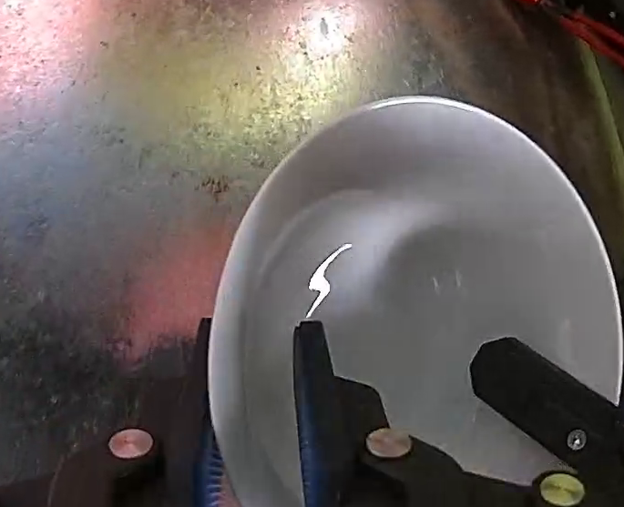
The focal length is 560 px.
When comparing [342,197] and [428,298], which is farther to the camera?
[428,298]

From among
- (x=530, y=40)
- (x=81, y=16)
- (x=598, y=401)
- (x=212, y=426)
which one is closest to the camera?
(x=212, y=426)

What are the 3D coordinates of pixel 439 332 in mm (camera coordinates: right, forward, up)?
(36, 155, -23)

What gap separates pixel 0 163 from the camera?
0.425ft

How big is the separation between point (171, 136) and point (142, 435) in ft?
0.309

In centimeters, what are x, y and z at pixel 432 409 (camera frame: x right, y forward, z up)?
(3.4, 15.3, -4.5)

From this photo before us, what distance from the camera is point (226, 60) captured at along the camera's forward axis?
0.541 feet

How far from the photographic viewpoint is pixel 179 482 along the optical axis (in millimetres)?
77

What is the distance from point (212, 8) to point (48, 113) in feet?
0.212

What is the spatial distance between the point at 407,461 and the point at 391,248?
7.4cm

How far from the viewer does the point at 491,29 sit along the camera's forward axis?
22.4cm

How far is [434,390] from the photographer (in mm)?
154

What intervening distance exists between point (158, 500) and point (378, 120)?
8.7cm

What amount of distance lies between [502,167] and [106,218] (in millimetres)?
104

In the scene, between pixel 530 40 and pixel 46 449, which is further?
pixel 530 40

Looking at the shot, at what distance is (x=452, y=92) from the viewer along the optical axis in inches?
8.04

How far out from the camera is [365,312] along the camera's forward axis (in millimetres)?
148

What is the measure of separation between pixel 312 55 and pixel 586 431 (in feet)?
0.463

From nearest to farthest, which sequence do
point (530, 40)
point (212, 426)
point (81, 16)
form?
point (212, 426)
point (81, 16)
point (530, 40)

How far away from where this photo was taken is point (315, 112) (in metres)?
0.175

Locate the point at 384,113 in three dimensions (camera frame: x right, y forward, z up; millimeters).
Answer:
(16, 118, 30)

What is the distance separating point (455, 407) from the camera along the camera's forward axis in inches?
6.02
